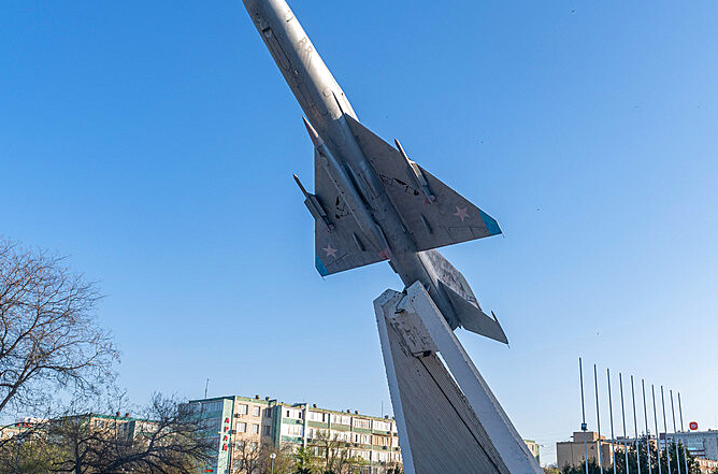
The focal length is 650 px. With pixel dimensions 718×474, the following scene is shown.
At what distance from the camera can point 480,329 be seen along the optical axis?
72.5ft

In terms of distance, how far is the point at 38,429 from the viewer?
77.5 ft

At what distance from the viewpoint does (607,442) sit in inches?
2984

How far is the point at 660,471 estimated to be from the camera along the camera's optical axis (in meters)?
37.3

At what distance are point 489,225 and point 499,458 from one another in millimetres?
7135

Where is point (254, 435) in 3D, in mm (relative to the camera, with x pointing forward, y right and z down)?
(77106, -12257, 23481)

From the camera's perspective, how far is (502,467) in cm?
1965

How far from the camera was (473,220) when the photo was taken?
19.8 metres

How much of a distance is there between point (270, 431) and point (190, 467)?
54799 mm

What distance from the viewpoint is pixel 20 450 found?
32341mm

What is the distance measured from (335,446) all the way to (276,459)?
565 inches

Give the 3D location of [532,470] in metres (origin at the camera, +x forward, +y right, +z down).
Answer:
(17.35, 4.76, 6.38)

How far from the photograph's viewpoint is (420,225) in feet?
68.1

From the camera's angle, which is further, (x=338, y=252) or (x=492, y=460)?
(x=338, y=252)

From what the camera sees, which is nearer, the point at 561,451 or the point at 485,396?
the point at 485,396

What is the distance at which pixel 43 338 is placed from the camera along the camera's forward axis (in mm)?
23462

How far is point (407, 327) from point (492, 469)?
5.26 meters

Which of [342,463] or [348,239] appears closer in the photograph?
[348,239]

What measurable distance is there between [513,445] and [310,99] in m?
11.6

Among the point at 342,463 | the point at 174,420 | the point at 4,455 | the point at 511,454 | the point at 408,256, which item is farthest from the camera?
the point at 342,463

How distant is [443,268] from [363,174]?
4.84 m

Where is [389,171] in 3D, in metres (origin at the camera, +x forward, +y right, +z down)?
(20.59, 0.99, -2.06)

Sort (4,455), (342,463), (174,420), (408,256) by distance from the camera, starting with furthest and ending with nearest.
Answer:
(342,463), (4,455), (174,420), (408,256)
